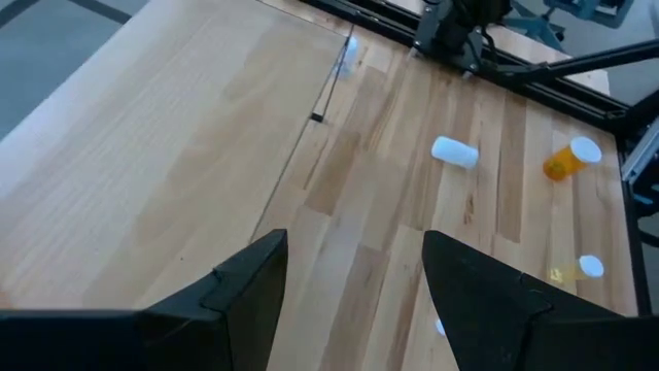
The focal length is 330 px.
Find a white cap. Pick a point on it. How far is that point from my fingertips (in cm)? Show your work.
Where the fingertips would meet: pixel (362, 246), depth ≈ 11.0 cm
White cap: pixel (587, 150), depth ≈ 49.0 cm
Forward = object depth - fingertip depth = 49.0 - 11.0 = 38.0 cm
Right of the fingertips ≈ 37.0 cm
Down from the fingertips ≈ -7.5 cm
Distance = √(forward² + right² + down²) = √(38.0² + 37.0² + (-7.5)²) = 53.6 cm
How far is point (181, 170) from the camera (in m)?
0.260
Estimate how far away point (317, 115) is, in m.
0.496
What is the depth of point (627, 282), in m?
0.478
